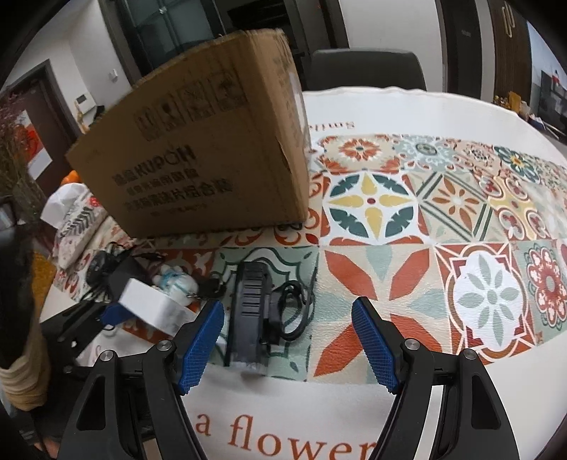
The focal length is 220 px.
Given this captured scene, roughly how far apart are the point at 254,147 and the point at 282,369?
13.7cm

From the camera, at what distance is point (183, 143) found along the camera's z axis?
0.401 feet

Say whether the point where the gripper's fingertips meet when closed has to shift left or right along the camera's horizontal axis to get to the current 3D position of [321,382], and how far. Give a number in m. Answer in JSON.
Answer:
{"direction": "right", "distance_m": 0.019}

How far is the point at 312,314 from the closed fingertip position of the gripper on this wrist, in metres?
0.019

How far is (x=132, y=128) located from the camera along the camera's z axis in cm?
10.9

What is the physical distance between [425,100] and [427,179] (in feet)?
1.100

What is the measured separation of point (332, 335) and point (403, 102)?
0.458 metres

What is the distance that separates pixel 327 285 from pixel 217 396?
0.109 metres

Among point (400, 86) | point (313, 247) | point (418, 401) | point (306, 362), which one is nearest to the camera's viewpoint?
point (418, 401)

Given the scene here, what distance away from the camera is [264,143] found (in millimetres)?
121

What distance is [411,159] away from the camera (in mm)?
210

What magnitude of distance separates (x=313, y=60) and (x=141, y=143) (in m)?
0.685

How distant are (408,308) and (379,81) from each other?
27.41 inches

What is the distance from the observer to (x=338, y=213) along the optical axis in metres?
0.184

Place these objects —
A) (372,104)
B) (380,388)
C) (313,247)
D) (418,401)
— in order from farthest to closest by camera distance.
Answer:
(372,104)
(313,247)
(380,388)
(418,401)

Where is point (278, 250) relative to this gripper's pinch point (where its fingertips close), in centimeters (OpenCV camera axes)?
(-0.8, -3.1, 4.6)

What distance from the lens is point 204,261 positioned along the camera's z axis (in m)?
0.186

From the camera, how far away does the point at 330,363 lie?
4.49 inches

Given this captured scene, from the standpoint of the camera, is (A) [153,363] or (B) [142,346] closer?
(A) [153,363]

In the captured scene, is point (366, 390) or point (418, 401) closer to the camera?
point (418, 401)

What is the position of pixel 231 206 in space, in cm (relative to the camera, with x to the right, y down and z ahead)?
(-4.4, -3.0, 17.0)

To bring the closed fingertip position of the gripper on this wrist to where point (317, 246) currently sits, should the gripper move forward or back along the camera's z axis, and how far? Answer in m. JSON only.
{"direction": "forward", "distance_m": 0.038}

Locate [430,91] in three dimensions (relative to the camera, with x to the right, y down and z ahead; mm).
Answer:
(904, -958, 891)

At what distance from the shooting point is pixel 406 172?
19.8 centimetres

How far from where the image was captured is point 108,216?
327 mm

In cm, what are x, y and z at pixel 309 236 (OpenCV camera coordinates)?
(1.8, -0.6, 17.5)

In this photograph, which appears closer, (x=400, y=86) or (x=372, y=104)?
(x=372, y=104)
